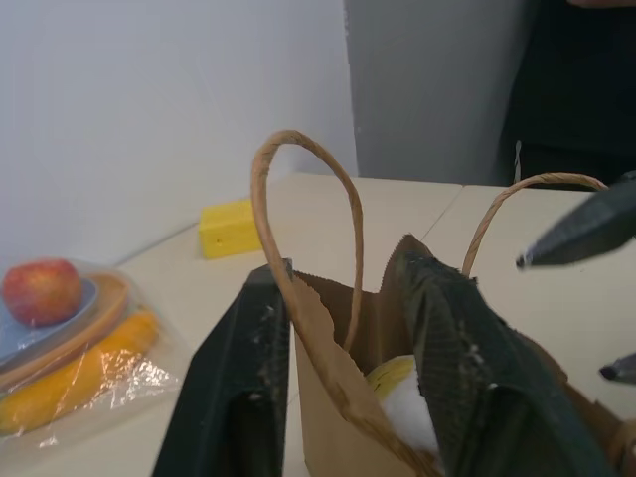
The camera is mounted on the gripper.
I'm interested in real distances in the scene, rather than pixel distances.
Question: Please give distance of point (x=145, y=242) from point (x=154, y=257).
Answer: 1.9 inches

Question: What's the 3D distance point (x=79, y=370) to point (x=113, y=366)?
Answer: 1.1 inches

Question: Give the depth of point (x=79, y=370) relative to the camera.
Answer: 13.2 inches

